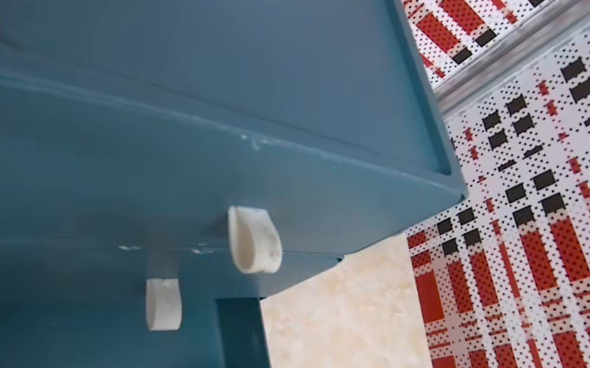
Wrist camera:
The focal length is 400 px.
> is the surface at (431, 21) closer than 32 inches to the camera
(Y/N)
Y.
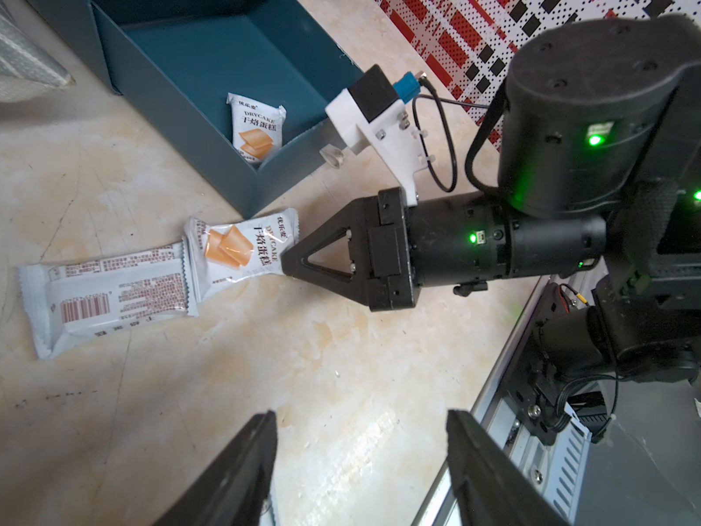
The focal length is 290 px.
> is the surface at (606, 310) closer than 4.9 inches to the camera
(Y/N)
N.
